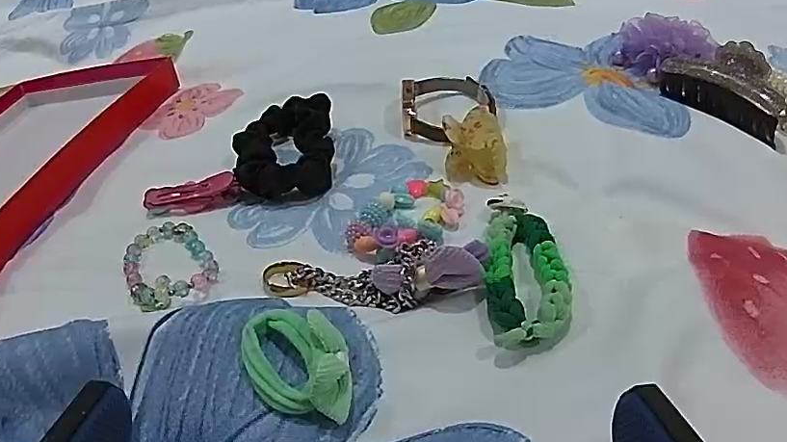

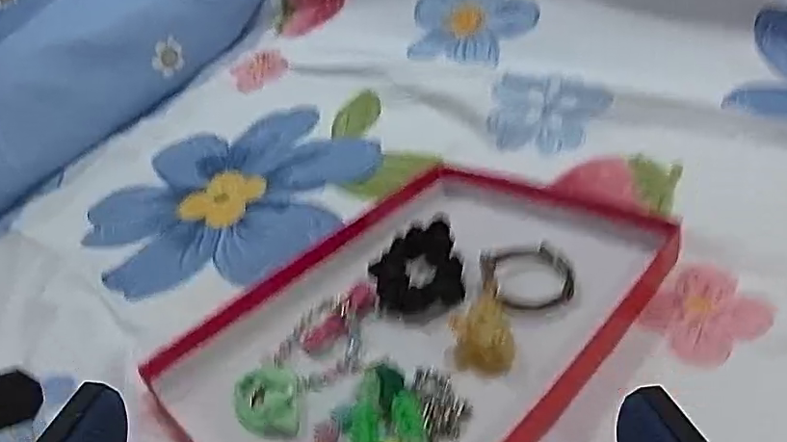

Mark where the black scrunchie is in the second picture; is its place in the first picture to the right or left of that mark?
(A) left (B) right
(A)
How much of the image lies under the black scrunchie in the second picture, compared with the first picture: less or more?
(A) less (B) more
(A)
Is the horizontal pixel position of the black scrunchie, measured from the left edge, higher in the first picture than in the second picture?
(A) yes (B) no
(B)
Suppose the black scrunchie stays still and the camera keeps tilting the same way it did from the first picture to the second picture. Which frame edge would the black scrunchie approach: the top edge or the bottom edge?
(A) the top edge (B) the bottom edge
(B)
